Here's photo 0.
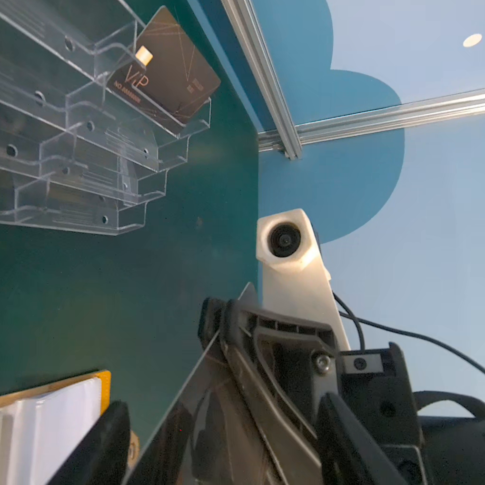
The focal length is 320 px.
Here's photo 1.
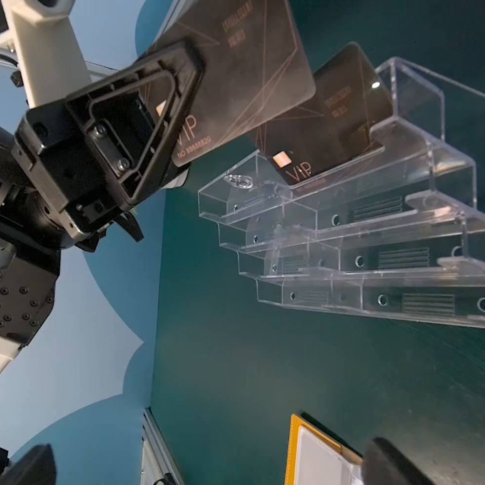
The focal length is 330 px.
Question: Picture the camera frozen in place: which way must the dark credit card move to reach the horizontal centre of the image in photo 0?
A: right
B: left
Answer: A: right

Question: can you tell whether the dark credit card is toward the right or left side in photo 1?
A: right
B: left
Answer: A: right

